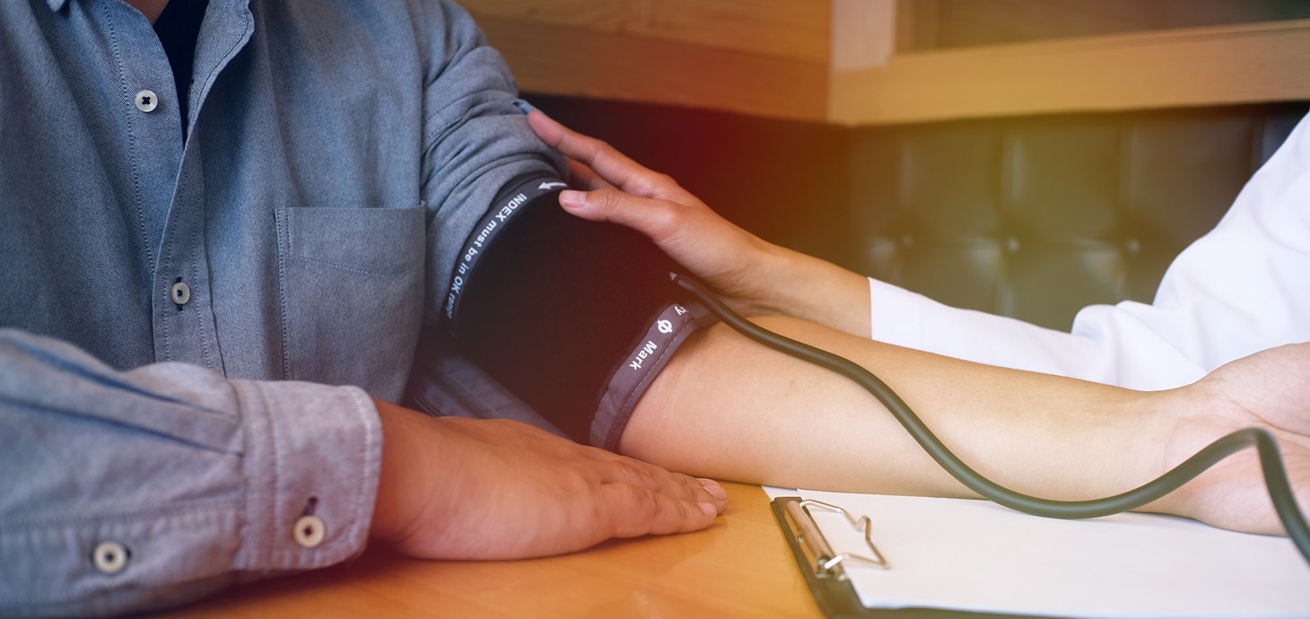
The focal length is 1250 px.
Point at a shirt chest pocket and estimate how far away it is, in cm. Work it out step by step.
Location: (352, 294)
Edge pixels: (349, 208), (353, 384)
Span in the image = sqrt((353 - 349)**2 + (384 - 208)**2) = 176 px
Physical span ~ 11.9 cm
Depth = focal length * physical span / span in the image = 1250 * 11.9 / 176 = 84.5 cm
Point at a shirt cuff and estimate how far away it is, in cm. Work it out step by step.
Location: (305, 475)
Edge pixels: (298, 567), (313, 384)
Span in the image = sqrt((313 - 298)**2 + (567 - 384)**2) = 184 px
Physical span ~ 8.6 cm
Depth = focal length * physical span / span in the image = 1250 * 8.6 / 184 = 58.4 cm
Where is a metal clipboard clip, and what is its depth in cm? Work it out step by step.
Location: (820, 542)
Edge pixels: (785, 510), (890, 568)
Span in the image = sqrt((890 - 785)**2 + (568 - 510)**2) = 120 px
Physical span ~ 6.3 cm
Depth = focal length * physical span / span in the image = 1250 * 6.3 / 120 = 65.6 cm
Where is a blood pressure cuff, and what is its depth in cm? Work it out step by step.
Location: (566, 310)
Edge pixels: (483, 219), (642, 391)
Span in the image = sqrt((642 - 483)**2 + (391 - 219)**2) = 234 px
Physical span ~ 16.2 cm
Depth = focal length * physical span / span in the image = 1250 * 16.2 / 234 = 86.5 cm
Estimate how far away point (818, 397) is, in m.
0.833
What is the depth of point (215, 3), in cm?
81.1
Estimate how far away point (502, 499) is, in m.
0.647
